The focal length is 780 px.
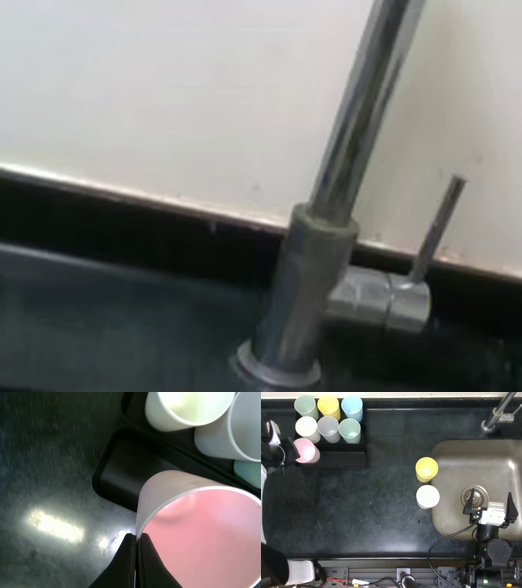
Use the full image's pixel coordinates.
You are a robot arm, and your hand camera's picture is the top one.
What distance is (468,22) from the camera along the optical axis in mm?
472

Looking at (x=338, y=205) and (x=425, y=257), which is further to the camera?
(x=425, y=257)

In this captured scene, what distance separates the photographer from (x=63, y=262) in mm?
476

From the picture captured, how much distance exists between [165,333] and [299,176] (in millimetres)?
136

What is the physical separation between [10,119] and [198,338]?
169 millimetres

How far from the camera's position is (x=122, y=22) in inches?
18.00

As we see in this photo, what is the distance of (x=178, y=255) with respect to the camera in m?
0.488

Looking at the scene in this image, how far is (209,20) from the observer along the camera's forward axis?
1.510 feet

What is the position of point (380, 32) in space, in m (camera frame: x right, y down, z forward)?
(0.056, -0.076, 0.373)

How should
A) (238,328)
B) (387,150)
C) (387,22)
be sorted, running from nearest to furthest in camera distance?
(387,22), (238,328), (387,150)

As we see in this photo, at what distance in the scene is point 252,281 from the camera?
498 millimetres

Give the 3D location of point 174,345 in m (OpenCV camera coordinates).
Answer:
(-0.047, 0.081, 0.420)

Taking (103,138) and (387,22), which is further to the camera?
(103,138)

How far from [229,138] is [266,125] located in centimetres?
2.5

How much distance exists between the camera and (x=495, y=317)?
524 millimetres

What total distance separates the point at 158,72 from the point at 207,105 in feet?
0.113

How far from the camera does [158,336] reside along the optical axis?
1.389ft
